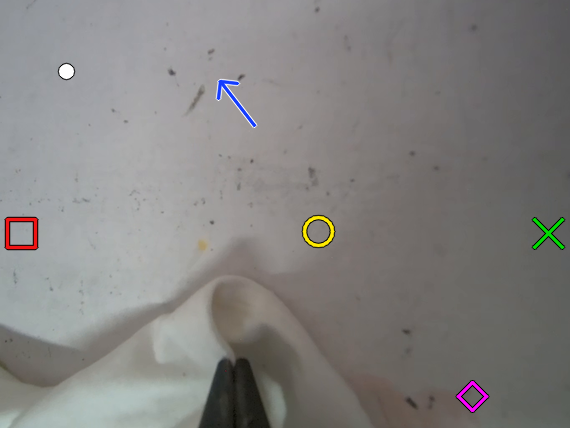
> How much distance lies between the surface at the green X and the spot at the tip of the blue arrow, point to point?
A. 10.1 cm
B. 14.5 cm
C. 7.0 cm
A. 10.1 cm
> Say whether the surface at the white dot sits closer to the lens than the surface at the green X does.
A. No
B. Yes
A. No
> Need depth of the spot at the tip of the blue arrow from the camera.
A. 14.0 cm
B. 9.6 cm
B. 9.6 cm
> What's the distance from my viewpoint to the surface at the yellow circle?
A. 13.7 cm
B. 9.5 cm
B. 9.5 cm
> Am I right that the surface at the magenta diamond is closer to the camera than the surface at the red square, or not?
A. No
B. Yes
B. Yes
